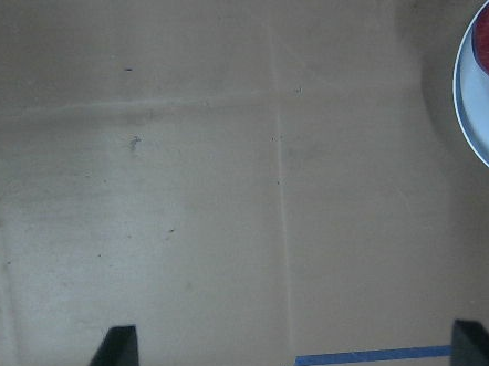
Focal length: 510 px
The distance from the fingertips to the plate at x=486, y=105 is 33.0 cm.
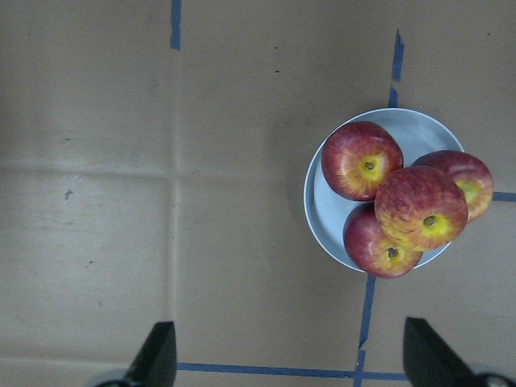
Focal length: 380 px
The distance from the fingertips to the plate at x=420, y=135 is 31.7 cm.
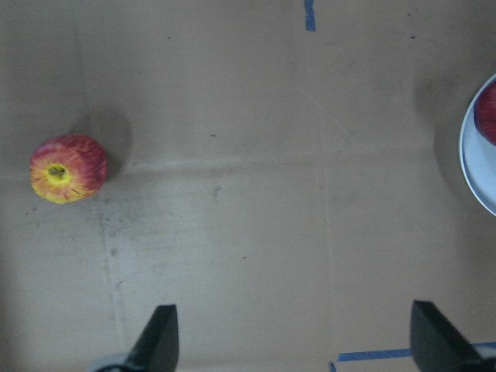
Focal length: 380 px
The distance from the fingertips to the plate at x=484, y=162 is 35.6 cm.
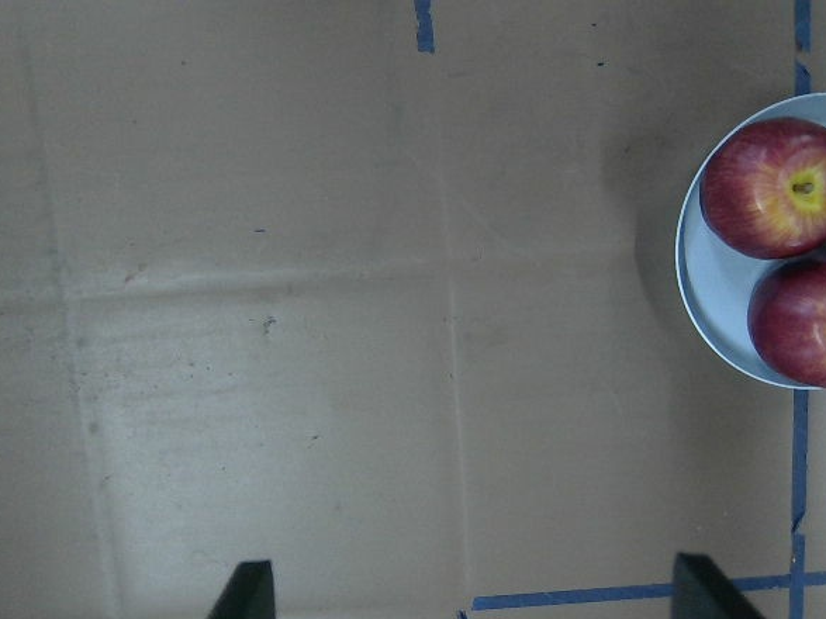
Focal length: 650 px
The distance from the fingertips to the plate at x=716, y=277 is 32.9 cm.
